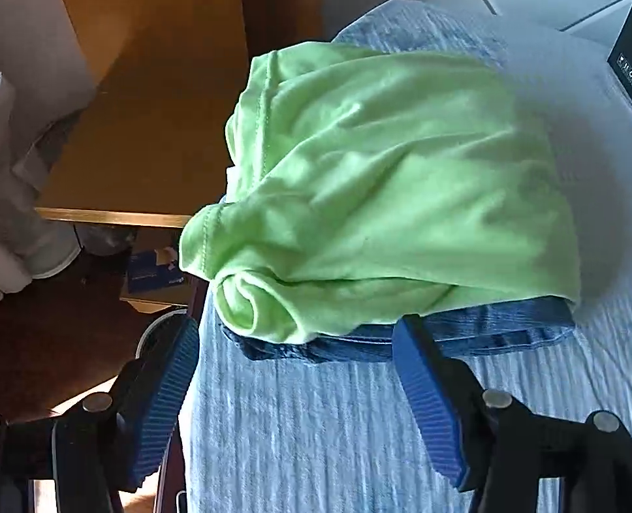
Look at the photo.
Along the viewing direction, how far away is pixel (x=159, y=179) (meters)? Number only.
0.663
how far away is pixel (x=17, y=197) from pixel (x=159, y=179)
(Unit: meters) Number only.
0.668
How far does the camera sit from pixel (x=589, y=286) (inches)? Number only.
10.5
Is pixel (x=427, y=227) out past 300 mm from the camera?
No
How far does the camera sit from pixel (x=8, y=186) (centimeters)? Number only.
88.8
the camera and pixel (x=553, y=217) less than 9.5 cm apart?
No
